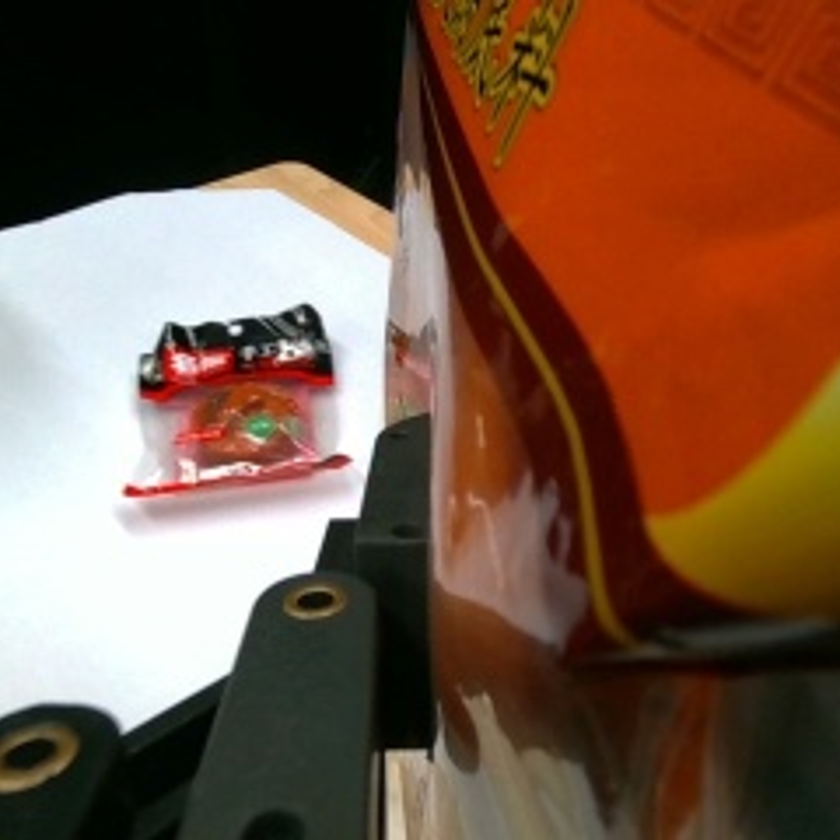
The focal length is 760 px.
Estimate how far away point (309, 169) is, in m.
0.738
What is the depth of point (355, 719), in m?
0.063
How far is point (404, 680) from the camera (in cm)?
8.6
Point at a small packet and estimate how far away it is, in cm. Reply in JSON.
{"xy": [232, 376], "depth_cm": 46.3}
